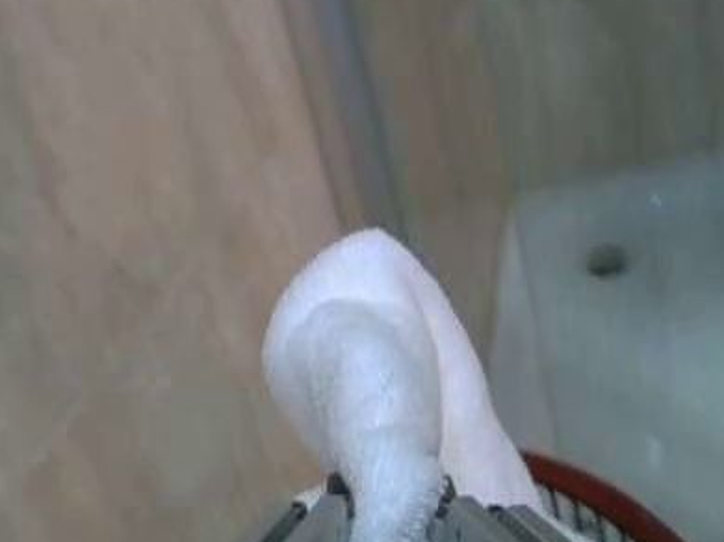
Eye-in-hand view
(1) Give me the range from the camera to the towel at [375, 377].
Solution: 0.18 m.
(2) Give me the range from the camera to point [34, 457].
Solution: 0.21 m.
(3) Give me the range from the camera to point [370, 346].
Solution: 0.19 m.
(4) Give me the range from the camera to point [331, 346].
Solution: 0.20 m.
